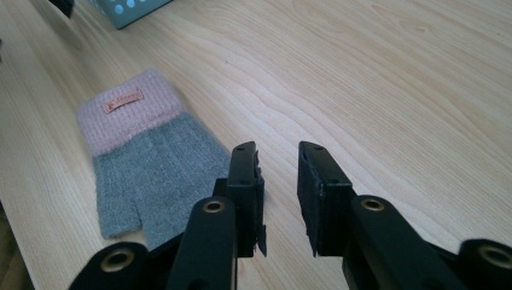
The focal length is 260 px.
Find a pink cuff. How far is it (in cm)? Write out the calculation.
Location: (132, 108)
Edges: (83, 133), (171, 89)
Size in the image = sqrt((171 - 83)^2 + (133 - 89)^2) = 98 px
True size: about 7.7 cm
Depth = focal length * true size / size in the image = 260 * 7.7 / 98 = 20.4 cm
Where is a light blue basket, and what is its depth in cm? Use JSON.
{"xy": [131, 13], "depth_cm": 30.4}
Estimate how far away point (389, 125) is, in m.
0.233
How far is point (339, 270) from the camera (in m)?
0.181
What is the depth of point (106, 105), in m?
0.209
